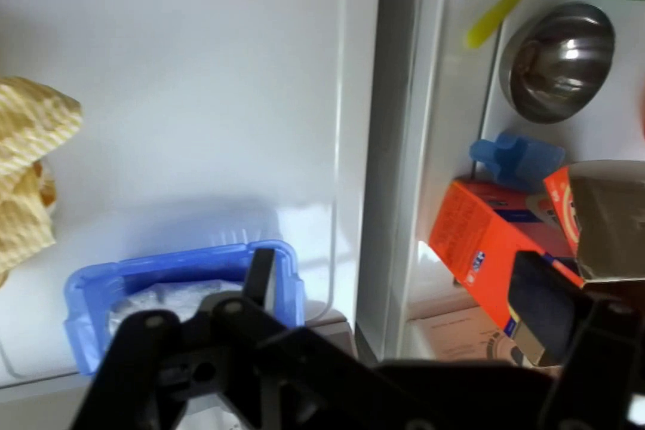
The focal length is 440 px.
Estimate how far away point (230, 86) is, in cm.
43.3
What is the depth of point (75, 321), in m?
0.46
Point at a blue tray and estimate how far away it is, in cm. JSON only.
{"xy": [180, 259], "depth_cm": 48.6}
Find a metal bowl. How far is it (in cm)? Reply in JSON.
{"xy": [559, 63], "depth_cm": 46.1}
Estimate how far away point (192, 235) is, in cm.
49.4
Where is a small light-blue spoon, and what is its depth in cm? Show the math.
Pixel: (518, 160)
Opposite edges: (506, 186), (522, 135)
Size in pixels = √((522 - 506)² + (186 - 135)²) = 53 px
Actual size ≈ 6.4 cm
Distance from the camera = focal length · actual size / size in pixels = 440 · 6.4 / 53 = 53.1 cm
